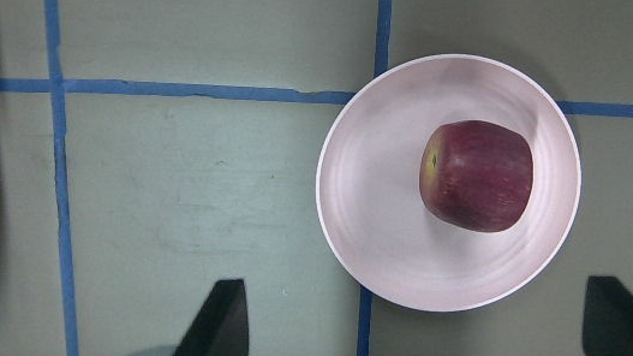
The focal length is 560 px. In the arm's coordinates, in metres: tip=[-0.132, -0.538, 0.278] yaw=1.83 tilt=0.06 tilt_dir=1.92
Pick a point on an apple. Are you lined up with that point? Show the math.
Apple: pixel (477, 161)
Going straight down, the gripper lands at: (376, 136)
Error right in the picture ≈ 0.062 m
Error up in the picture ≈ -0.006 m
Picture right, in the arm's axes = (cos(yaw), sin(yaw)) = (cos(1.83), sin(1.83)) = (-0.256, 0.967)
Picture up, in the arm's axes = (-sin(yaw), cos(yaw)) = (-0.967, -0.256)
Move = error right · picture right + error up · picture up = 0.062 · (-0.256, 0.967) + (-0.006) · (-0.967, -0.256) = (-0.010, 0.061) m
New position = tip + move = (-0.132, -0.538) + (-0.010, 0.061) = (-0.142, -0.477) m
Distance to move = √((-0.010)² + 0.061²) = 0.062 m
Lined up (within 0.02 m)? 0.062 ≥ 0.02, so no
